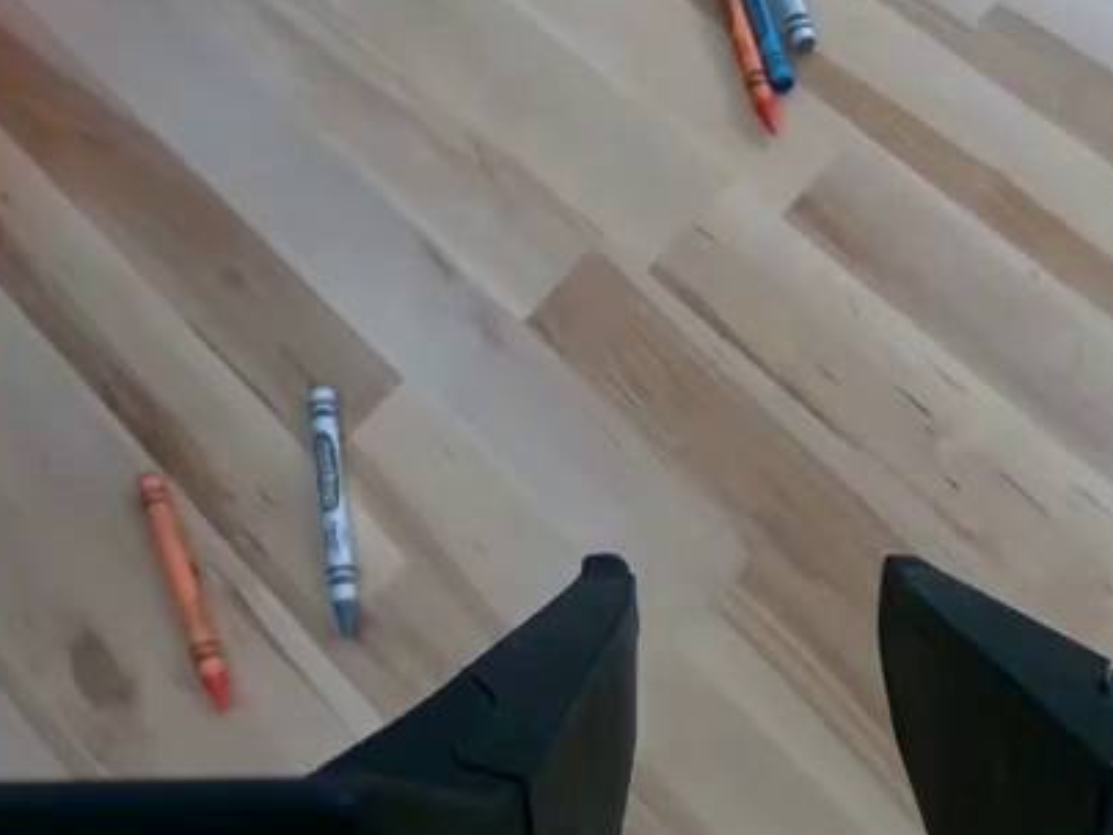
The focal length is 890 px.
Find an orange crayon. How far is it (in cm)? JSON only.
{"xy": [158, 505], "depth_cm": 32.7}
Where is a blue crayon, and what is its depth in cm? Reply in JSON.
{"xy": [775, 64], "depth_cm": 32.4}
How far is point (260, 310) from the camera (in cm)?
34.0
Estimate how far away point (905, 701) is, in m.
0.095
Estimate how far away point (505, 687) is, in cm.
7.0
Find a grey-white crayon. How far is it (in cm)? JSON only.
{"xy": [323, 400], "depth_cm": 32.2}
